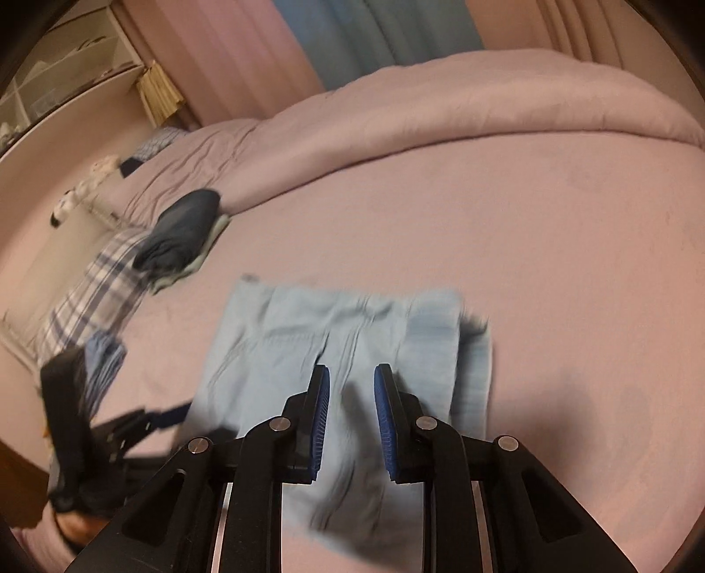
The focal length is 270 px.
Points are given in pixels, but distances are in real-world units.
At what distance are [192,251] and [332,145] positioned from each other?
0.333 metres

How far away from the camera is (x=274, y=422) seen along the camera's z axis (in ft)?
0.244

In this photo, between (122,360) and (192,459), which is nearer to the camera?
(192,459)

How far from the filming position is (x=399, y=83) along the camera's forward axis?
525 millimetres

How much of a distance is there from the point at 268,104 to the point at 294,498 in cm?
145.7

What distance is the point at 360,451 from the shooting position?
0.119 meters

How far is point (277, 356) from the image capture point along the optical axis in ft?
0.601

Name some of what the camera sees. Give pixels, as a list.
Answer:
- plaid cloth [88, 291]

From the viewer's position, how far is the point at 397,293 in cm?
21.1

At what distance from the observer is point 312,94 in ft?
3.164

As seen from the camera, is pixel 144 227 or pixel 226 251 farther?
pixel 144 227

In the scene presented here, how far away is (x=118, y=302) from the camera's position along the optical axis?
1.709ft

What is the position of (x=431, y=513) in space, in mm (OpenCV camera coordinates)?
(18, 47, 45)

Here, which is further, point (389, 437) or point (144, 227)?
point (144, 227)

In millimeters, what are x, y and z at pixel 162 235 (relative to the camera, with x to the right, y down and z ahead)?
(-395, -140, 456)

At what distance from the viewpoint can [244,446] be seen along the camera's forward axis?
6.2 centimetres

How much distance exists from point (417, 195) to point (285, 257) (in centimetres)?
17.9

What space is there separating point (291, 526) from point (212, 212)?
1.930 ft
